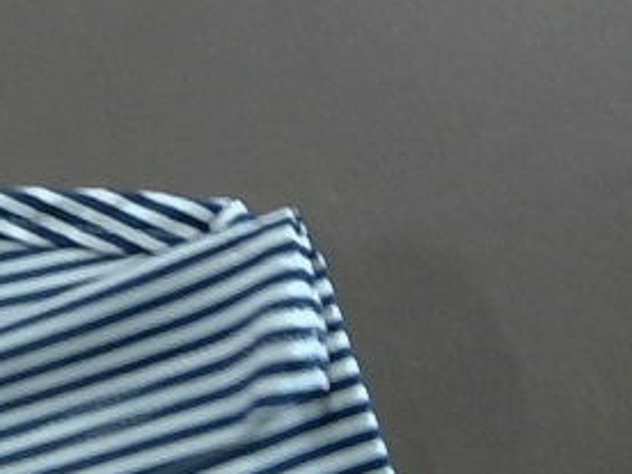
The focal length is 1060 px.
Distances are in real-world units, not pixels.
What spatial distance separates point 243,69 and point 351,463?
0.099 metres

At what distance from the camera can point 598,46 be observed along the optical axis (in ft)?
0.826

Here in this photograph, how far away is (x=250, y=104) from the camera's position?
0.266m

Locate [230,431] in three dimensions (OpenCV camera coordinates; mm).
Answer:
(-20, 44, 247)

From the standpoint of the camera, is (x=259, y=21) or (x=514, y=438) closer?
(x=514, y=438)

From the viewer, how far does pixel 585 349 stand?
246 millimetres

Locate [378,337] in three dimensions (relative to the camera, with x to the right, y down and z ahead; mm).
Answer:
(14, 23, 255)

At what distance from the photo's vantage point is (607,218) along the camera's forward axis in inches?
9.76

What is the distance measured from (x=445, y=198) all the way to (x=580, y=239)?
3.1 cm

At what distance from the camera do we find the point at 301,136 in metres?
0.263

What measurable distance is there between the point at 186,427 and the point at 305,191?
63 millimetres

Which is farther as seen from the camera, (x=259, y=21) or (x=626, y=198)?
(x=259, y=21)

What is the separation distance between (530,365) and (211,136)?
0.093 m

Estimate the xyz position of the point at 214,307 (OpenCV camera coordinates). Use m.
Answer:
(-0.024, 0.016, 0.248)

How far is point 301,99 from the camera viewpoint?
26.4cm

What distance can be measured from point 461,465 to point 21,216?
0.403 feet

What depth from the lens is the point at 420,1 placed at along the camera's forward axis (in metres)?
0.261

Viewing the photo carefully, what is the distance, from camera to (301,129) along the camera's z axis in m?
0.263

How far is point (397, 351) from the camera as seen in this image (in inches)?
10.00

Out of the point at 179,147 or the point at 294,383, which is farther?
the point at 179,147
